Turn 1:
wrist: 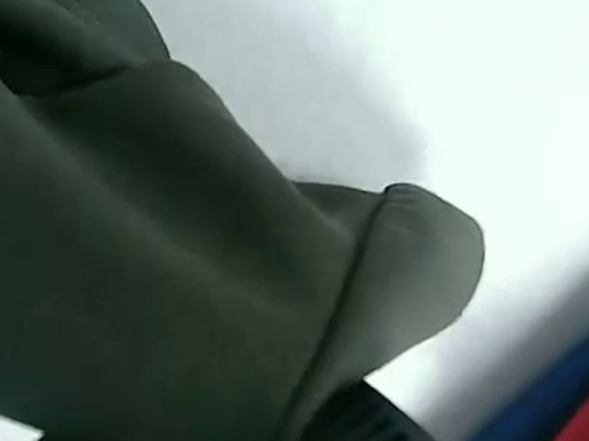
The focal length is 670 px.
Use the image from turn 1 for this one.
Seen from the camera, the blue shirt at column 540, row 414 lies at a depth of 8.5 inches.
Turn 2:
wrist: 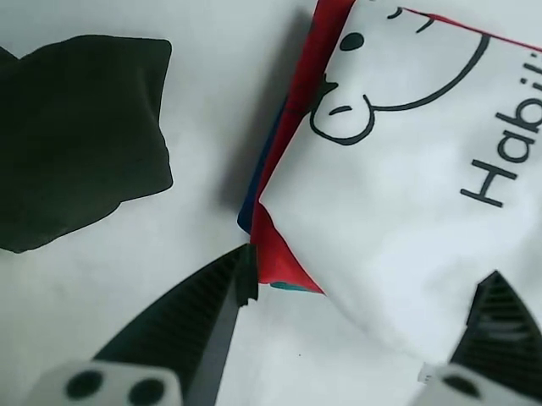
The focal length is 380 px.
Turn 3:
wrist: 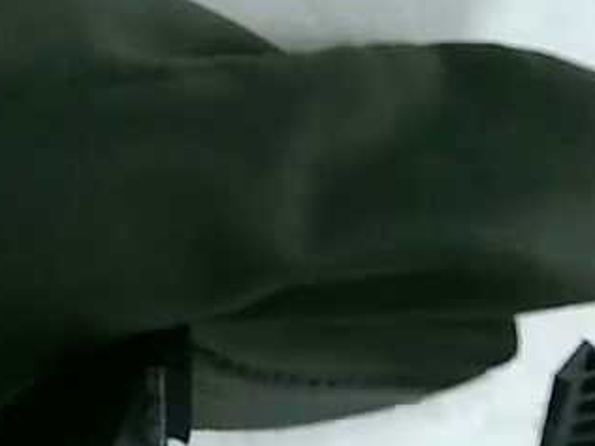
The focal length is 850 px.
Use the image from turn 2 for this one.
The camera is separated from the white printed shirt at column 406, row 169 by 6.2 inches.
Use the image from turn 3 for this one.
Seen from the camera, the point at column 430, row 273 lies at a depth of 4.5 inches.
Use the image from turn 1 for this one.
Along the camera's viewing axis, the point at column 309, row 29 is 8.0 inches out.
